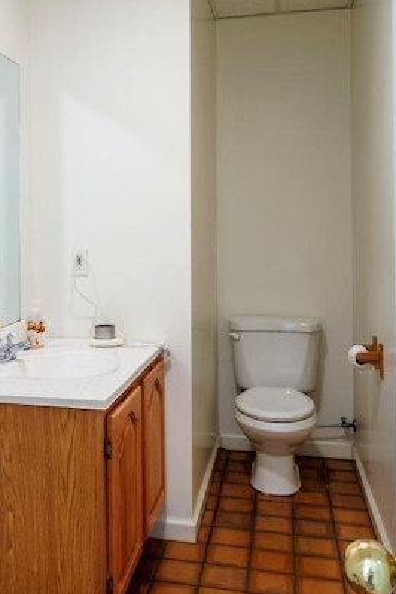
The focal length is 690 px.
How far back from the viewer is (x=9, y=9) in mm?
2586

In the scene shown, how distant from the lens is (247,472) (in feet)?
12.4

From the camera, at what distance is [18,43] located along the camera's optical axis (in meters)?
2.69

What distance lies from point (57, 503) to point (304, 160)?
251cm

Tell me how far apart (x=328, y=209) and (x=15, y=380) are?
2260 mm

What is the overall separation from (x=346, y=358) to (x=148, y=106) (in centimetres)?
191

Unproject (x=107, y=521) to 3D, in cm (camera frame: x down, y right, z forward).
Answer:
(64, -27, 204)

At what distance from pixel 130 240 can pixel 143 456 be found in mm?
876

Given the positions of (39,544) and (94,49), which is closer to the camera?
(39,544)

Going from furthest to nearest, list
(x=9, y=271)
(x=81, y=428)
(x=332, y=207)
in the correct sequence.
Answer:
(x=332, y=207), (x=9, y=271), (x=81, y=428)

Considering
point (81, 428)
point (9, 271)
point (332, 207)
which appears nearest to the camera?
point (81, 428)

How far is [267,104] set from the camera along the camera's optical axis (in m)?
3.87

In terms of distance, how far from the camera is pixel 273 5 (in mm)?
3649

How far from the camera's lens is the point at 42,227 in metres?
2.90

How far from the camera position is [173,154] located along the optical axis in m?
2.80

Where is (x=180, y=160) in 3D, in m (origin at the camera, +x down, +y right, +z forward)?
(-0.57, -0.08, 2.80)

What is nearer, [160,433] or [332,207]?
[160,433]

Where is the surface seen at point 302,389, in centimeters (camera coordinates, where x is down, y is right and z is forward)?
(47, 53, 382)

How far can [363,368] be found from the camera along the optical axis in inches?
128

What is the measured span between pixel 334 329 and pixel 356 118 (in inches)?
45.0

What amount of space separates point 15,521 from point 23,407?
34 centimetres

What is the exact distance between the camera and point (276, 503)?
338 cm

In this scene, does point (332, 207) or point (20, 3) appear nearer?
point (20, 3)
